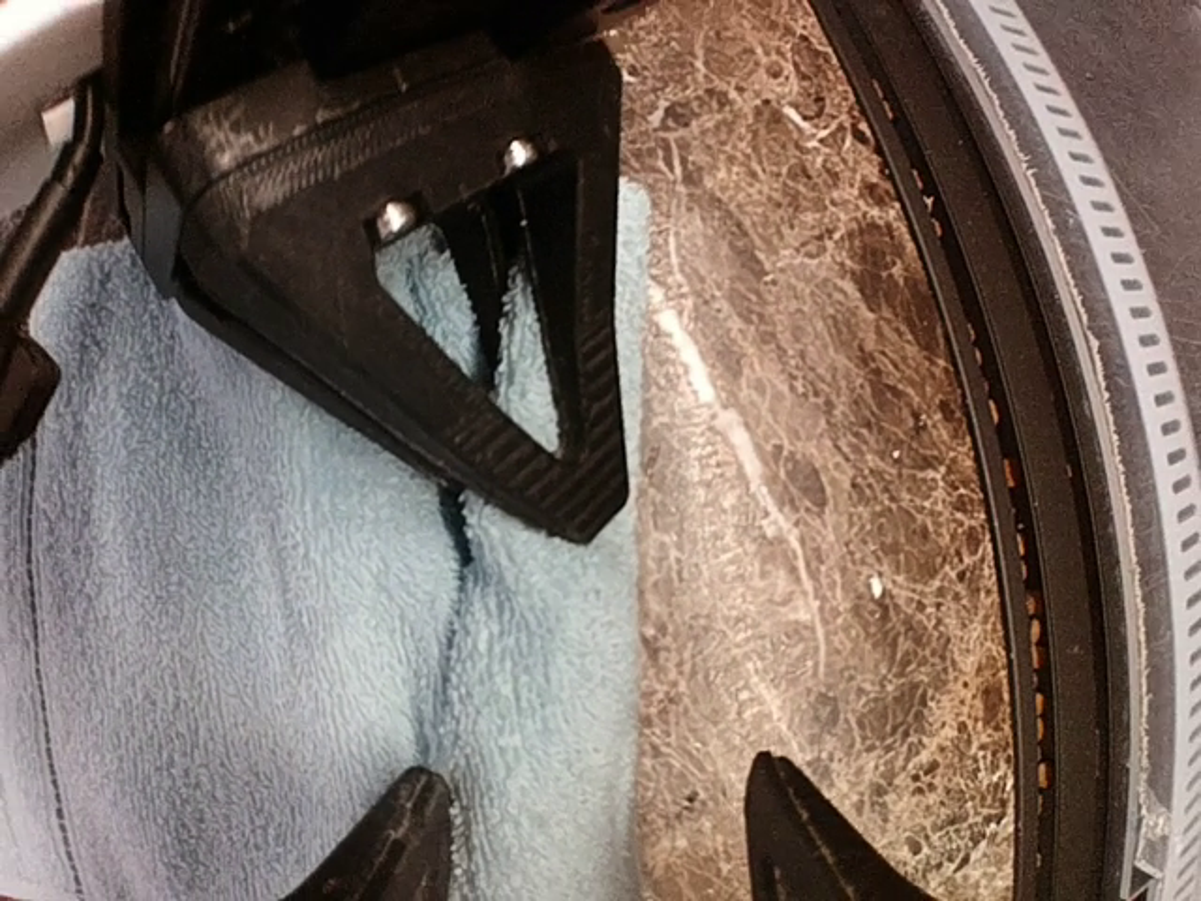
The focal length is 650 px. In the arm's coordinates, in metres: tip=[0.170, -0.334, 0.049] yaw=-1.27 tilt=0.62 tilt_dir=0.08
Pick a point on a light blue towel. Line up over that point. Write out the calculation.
Light blue towel: at (248, 627)
Where the gripper would land: (590, 774)
Offset right in the image ≈ -0.064 m
Offset up in the image ≈ 0.024 m
Image right, in the arm's axes = (cos(yaw), sin(yaw)) = (cos(-1.27), sin(-1.27)) = (0.296, -0.955)
Image up, in the arm's axes = (-sin(yaw), cos(yaw)) = (0.955, 0.296)
Move = offset right · image right + offset up · image up = -0.064 · (0.296, -0.955) + 0.024 · (0.955, 0.296) = (0.004, 0.068) m
Goal = tip + move = (0.170, -0.334) + (0.004, 0.068) = (0.174, -0.266) m
Length of the move = √(0.004² + 0.068²) = 0.068 m
Lined up already (within 0.02 m)? 0.068 ≥ 0.02, so no
